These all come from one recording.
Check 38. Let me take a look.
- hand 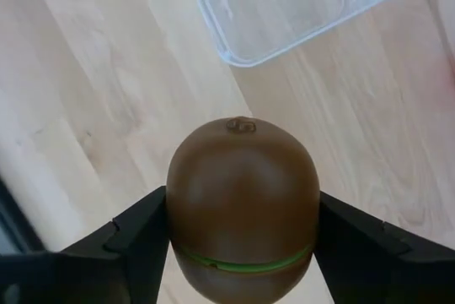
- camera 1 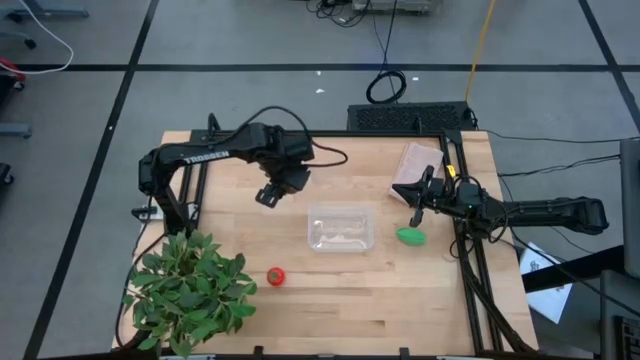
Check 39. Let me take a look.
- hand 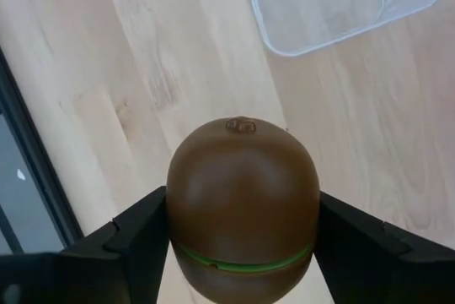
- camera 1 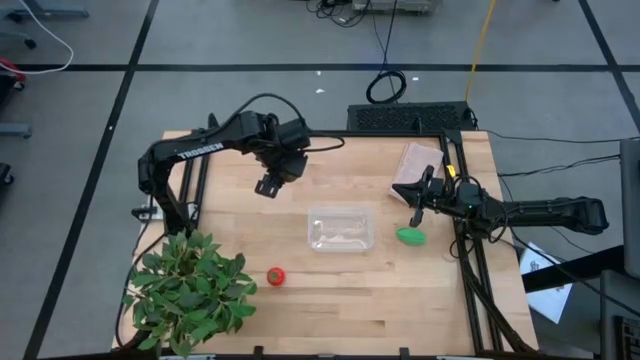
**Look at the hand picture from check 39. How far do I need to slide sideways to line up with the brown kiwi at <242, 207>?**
left 3 millimeters

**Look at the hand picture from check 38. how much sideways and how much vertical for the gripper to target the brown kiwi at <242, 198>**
left 3 millimeters / up 18 millimeters

